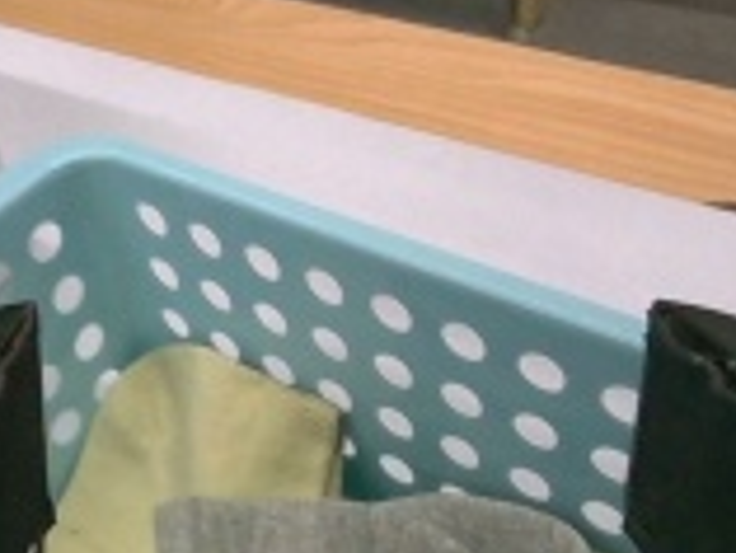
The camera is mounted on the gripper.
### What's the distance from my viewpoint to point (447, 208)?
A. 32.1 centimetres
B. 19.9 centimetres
A. 32.1 centimetres

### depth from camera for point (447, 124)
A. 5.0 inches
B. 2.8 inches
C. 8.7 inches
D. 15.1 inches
D. 15.1 inches

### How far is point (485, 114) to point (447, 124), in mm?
15 millimetres

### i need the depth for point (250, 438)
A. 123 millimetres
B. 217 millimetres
B. 217 millimetres

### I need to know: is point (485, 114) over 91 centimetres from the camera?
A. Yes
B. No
B. No

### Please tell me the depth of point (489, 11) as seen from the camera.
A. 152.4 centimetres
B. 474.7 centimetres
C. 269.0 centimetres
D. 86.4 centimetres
A. 152.4 centimetres

